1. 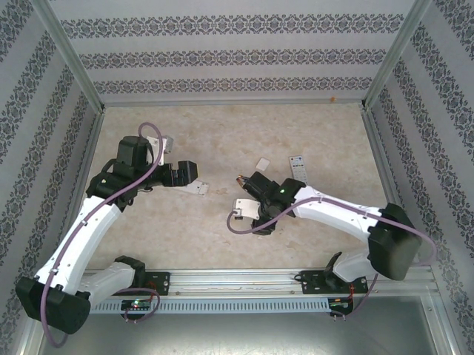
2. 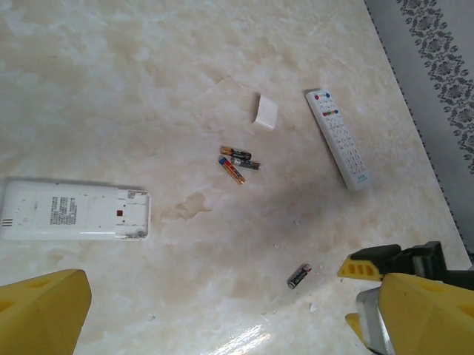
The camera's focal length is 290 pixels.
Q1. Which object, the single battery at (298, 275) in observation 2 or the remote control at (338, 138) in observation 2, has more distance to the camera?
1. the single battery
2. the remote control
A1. 2. the remote control

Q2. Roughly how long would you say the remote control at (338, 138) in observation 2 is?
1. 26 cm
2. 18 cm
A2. 2. 18 cm

